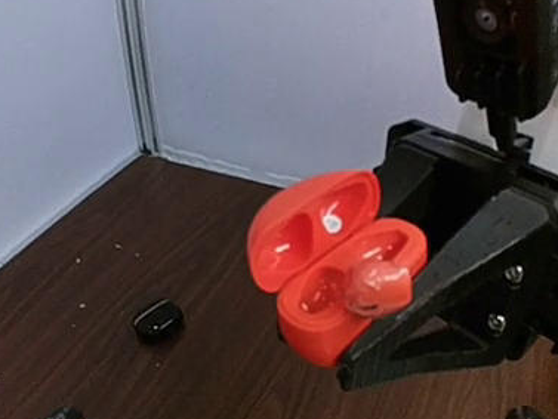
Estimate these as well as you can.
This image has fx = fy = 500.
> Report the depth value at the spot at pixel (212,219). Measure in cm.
69.8 centimetres, roughly.
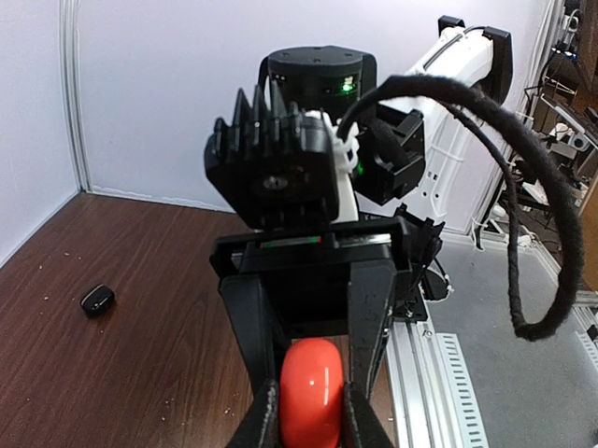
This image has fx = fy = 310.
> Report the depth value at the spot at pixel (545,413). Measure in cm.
33.0 centimetres, roughly.
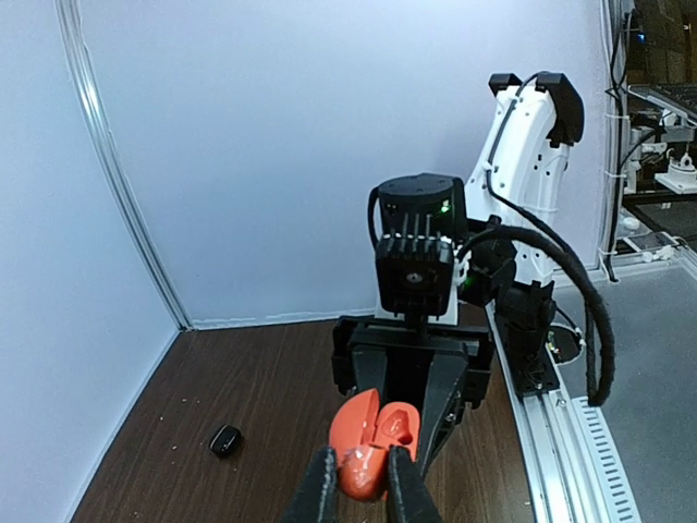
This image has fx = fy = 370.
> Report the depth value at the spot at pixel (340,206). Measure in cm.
68.9 centimetres, roughly.
